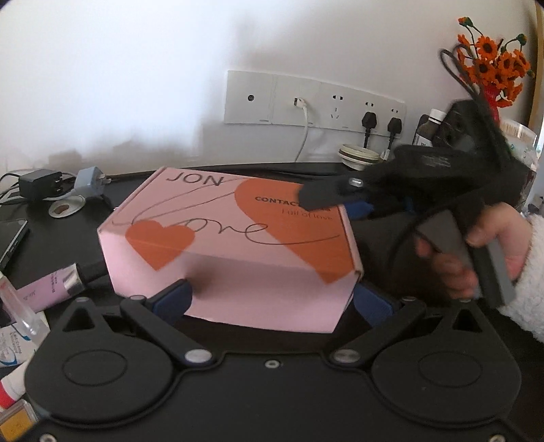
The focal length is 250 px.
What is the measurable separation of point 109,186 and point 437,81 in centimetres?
76.9

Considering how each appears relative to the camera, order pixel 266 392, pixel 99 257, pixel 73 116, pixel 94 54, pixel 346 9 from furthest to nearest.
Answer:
pixel 346 9 > pixel 73 116 > pixel 94 54 > pixel 99 257 > pixel 266 392

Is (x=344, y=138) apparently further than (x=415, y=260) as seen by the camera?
Yes

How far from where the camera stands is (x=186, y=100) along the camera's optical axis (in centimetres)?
34.7

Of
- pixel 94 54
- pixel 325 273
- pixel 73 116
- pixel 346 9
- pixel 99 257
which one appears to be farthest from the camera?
pixel 346 9

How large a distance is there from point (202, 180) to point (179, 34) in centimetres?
27.4

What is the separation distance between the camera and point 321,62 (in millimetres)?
387

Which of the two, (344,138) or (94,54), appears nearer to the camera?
(94,54)

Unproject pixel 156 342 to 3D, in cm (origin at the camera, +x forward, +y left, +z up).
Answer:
(6.4, 3.5, -3.6)

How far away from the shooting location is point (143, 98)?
1.042 feet

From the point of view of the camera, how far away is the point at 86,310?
7.3cm

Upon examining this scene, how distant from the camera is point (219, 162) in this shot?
1.386 ft

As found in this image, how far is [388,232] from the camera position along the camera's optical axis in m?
0.30

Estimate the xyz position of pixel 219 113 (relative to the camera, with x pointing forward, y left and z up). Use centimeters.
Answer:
(37.9, 8.6, 17.4)

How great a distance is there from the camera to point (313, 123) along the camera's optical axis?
44.5cm

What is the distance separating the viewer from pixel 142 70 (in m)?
0.29

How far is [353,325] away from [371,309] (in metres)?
0.08

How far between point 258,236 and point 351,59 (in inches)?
17.41

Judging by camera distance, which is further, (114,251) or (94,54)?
(94,54)

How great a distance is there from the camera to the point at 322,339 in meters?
0.17

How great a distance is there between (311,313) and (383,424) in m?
0.11

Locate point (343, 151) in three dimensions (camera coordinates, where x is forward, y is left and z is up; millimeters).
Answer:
(468, -137, 136)

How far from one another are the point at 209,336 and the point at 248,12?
0.43 meters
